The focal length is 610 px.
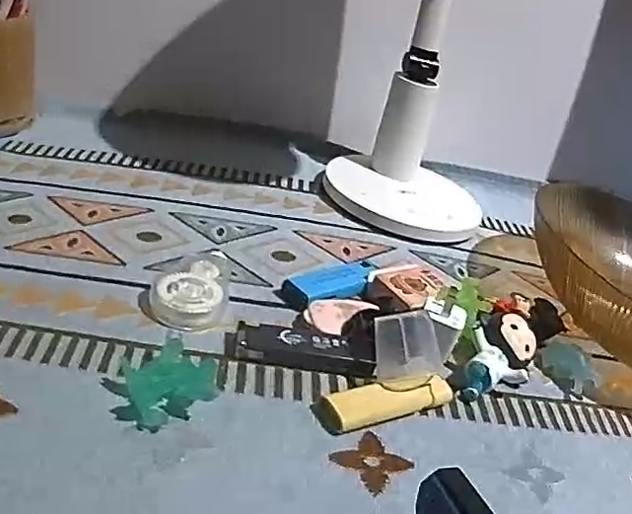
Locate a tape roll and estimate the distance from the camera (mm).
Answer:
(191, 292), 358 mm

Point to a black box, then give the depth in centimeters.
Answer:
(304, 345), 34.0 centimeters

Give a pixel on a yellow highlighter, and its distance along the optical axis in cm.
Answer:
[388, 404], 31.7 cm

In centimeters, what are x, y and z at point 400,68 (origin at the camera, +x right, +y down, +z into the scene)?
(8.5, -17.9, 55.9)

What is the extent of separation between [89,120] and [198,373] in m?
0.406

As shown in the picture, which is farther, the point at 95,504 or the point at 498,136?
the point at 498,136

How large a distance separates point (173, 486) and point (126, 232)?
0.744 feet

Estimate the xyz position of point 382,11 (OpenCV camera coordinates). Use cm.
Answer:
(7.5, -25.0, 58.6)

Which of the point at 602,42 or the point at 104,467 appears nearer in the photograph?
the point at 104,467

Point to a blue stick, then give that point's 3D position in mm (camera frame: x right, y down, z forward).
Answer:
[327,281], at (8, 16, 406)

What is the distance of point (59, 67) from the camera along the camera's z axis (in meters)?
0.584

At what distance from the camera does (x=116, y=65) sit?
0.591 m

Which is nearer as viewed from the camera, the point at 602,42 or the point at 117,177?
the point at 117,177

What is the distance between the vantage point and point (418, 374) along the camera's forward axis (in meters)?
0.334

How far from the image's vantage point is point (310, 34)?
595 millimetres

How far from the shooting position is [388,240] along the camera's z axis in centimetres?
51.1

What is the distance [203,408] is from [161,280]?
0.322 ft

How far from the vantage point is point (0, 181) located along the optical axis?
1.493 ft

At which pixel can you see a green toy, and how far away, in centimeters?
(162,386), 28.5 centimeters

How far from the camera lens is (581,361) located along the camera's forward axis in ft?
1.252

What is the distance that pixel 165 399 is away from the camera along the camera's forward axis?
286 millimetres

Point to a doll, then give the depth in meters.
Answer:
(501, 345), 0.361 meters

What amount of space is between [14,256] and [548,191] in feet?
1.431
